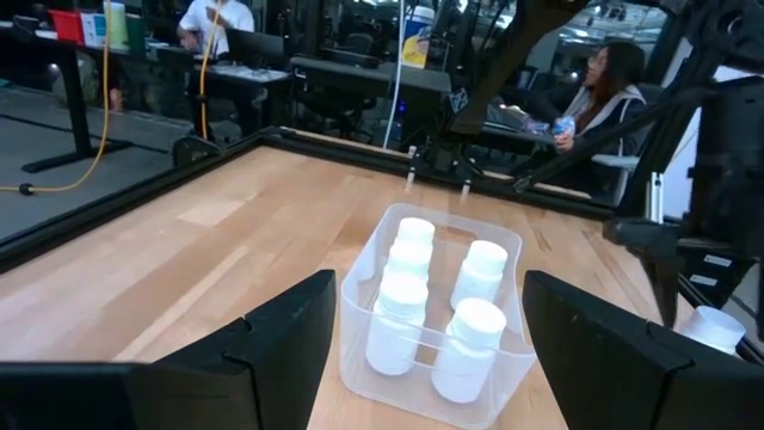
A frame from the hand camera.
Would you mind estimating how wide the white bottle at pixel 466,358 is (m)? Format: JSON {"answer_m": 0.033}
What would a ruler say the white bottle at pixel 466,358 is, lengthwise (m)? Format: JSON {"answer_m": 0.071}
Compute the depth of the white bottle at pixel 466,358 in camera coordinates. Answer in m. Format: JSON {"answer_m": 0.246}
